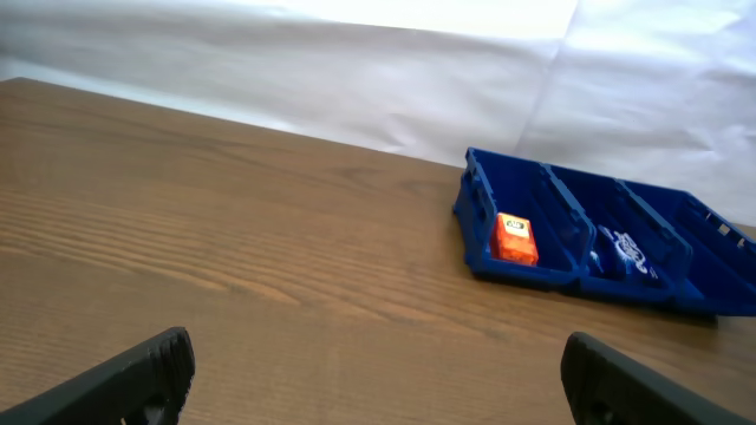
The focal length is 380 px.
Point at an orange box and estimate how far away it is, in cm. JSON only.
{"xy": [513, 241], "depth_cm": 37.9}
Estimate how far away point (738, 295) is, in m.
0.391
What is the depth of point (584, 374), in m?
0.083
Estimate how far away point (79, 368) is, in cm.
24.1
